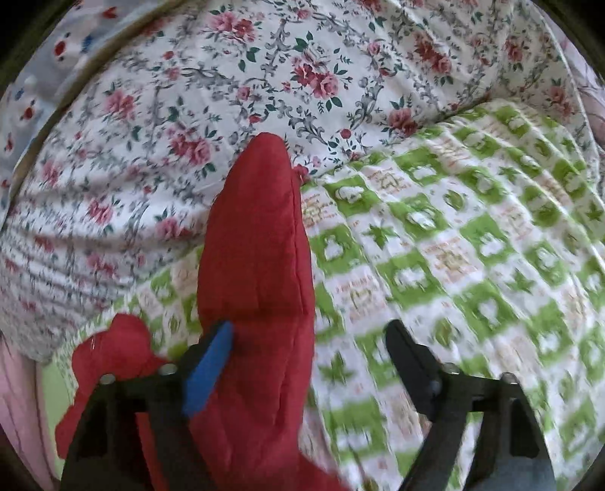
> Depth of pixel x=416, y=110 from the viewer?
20.2 centimeters.
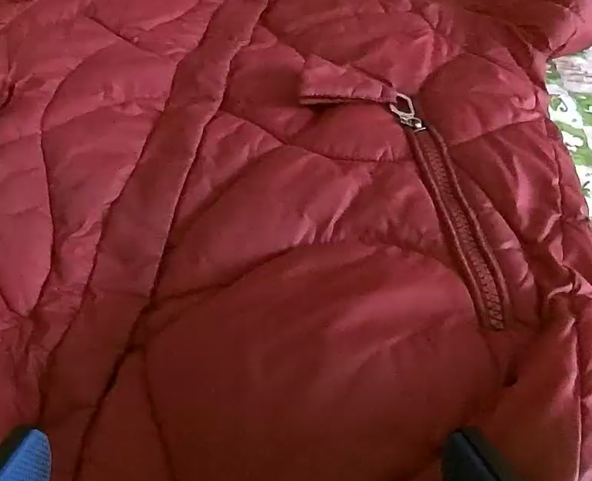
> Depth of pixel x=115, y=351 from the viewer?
19.8 centimeters.
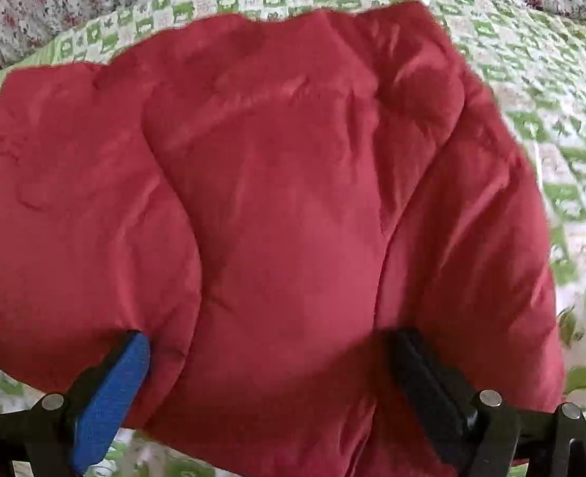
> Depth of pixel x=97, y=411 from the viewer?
6.3 centimeters.
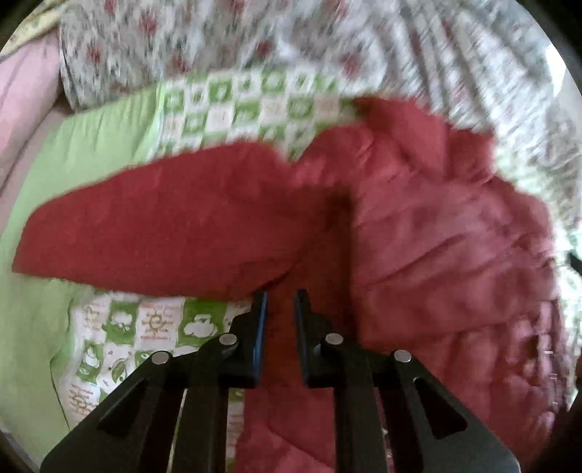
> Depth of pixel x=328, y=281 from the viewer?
15.2 centimeters.
